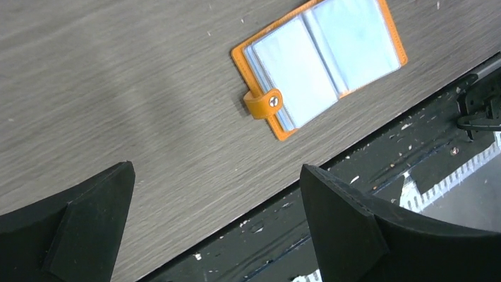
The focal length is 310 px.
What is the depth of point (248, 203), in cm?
31.1
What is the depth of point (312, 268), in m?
0.347
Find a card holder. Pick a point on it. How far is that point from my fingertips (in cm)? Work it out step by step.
Where the fingertips would meet: at (215, 168), depth ≈ 14.9 cm
Card holder: at (328, 48), depth ≈ 29.7 cm
Ahead = object depth - fingertip depth = 29.7 - 14.9 = 14.8 cm
Right of the fingertips ≈ 10.8 cm
Down from the fingertips ≈ -9.9 cm
Distance = sqrt(ahead^2 + right^2 + down^2) = sqrt(14.8^2 + 10.8^2 + (-9.9)^2) = 20.8 cm
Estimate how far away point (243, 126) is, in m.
0.296
